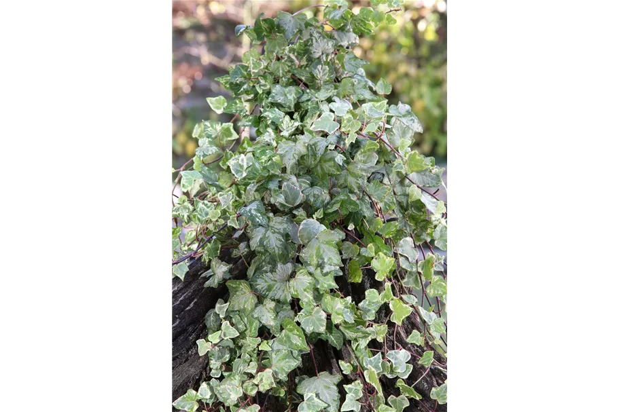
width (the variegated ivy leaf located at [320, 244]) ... 5.6cm
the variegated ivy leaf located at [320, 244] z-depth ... 76.5cm
